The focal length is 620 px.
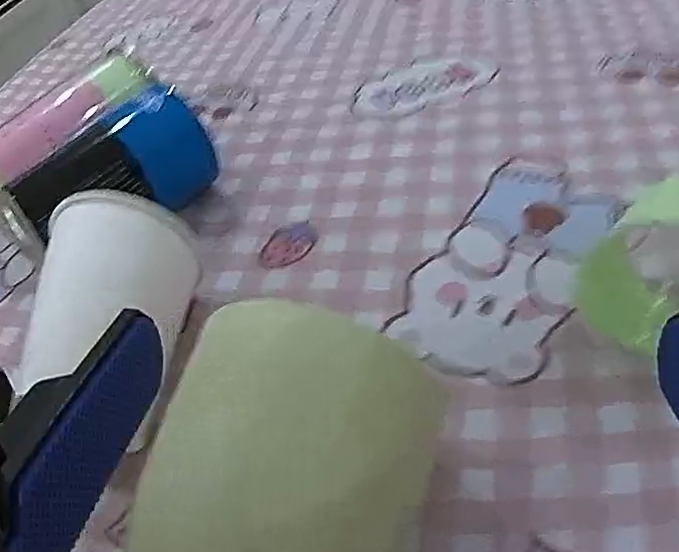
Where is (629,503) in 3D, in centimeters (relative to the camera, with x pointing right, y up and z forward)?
(9.1, -8.0, 18.1)

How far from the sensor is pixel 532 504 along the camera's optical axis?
19.1 cm

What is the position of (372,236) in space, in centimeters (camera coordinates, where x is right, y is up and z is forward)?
(1.6, 1.9, 29.9)

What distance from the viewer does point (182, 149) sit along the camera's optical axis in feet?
1.023

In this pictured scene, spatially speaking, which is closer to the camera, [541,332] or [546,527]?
[546,527]

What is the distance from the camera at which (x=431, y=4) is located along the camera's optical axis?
47.7cm

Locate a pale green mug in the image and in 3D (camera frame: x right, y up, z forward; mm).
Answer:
(279, 505), at (-15, -56, 144)

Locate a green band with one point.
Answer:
[668, 276]

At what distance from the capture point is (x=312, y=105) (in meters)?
0.399

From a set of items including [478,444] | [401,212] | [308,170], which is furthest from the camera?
[308,170]

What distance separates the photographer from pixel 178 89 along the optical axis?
1.516 feet

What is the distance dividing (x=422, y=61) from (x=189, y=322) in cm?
24.5

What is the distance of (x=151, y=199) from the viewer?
308 mm

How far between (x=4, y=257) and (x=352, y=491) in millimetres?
300

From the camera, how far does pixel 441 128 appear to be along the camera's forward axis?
34.8 centimetres

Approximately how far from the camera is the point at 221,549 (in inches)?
5.44

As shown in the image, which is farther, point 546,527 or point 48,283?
point 48,283

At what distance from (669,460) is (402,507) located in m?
0.097

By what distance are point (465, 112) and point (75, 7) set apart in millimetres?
1579
